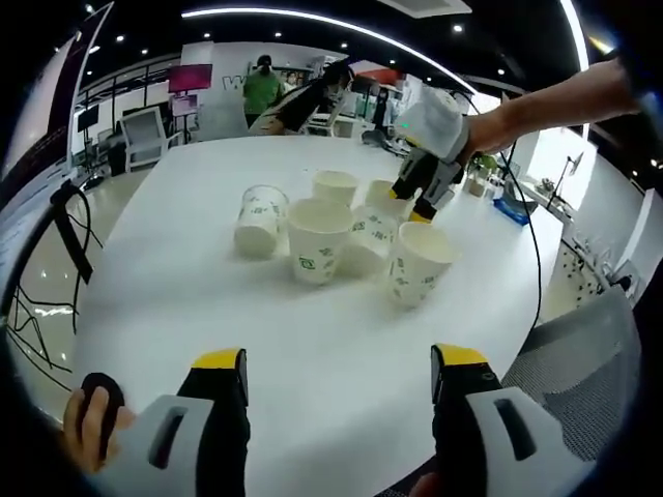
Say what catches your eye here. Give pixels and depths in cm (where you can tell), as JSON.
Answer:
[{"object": "round white table", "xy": [186, 312], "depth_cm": 18.7}, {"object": "grey mesh chair", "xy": [579, 352]}, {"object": "upright cup", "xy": [318, 239], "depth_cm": 20.6}]

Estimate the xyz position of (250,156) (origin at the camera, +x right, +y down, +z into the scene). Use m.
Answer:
(-0.285, -0.296, 0.628)

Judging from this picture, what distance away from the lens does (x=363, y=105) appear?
3409 mm

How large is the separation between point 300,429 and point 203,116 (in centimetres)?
447.9

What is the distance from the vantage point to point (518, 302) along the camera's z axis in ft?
0.90

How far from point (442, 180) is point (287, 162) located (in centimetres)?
50.2

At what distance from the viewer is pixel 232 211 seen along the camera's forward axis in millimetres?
354

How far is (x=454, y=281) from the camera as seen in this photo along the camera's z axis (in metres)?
0.30

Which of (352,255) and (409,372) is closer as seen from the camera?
(409,372)

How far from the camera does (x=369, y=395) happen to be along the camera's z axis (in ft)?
0.52

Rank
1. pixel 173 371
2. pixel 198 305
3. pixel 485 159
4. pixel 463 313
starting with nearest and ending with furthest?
pixel 173 371
pixel 198 305
pixel 463 313
pixel 485 159

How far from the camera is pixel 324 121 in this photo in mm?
2576

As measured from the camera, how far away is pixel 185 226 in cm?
30.1

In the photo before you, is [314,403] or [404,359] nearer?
[314,403]

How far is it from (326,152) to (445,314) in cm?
71.6

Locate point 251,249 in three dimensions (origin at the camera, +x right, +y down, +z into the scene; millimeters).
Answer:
(-112, 2, 267)

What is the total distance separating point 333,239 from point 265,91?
2266 mm

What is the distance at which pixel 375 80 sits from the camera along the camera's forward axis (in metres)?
3.26
